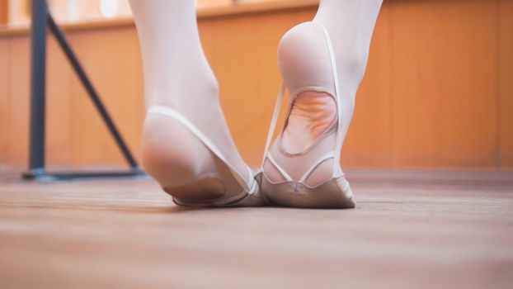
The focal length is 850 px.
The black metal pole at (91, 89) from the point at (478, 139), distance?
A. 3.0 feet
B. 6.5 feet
A. 3.0 feet
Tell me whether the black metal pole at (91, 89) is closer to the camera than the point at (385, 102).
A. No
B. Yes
B. Yes
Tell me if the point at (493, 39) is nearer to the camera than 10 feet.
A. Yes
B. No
A. Yes
